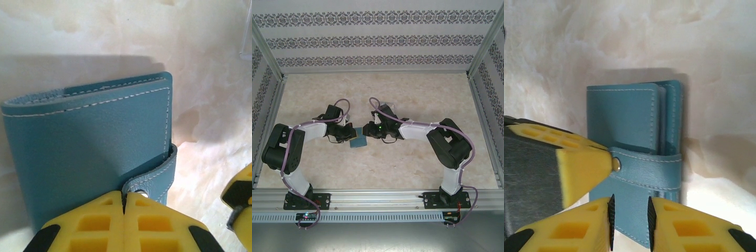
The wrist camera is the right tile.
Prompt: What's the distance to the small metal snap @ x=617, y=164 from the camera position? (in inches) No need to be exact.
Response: about 5 in

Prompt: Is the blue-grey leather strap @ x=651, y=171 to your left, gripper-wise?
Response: no

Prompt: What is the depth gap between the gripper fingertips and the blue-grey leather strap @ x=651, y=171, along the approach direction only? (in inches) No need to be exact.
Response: about 1 in

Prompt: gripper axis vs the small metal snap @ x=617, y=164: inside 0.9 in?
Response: yes

